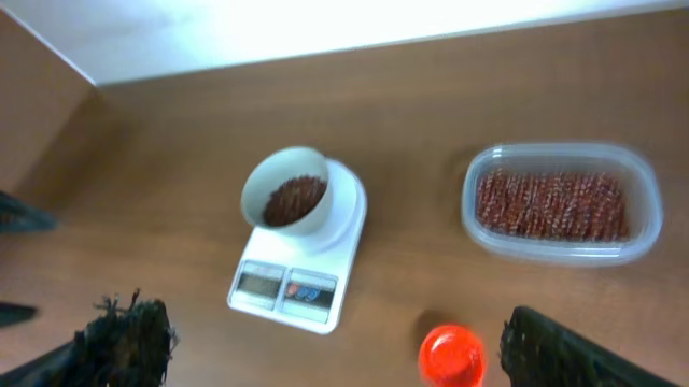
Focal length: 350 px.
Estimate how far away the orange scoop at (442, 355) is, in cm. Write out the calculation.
Real size ≈ 5.9 cm
Edges: (419, 355), (483, 355)
Size in the image = 483 - 419 = 64 px
Distance from the camera = focal length * real size / size in the image = 350 * 5.9 / 64 = 32.3 cm
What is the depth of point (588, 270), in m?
0.353
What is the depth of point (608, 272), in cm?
34.7
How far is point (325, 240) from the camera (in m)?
0.433
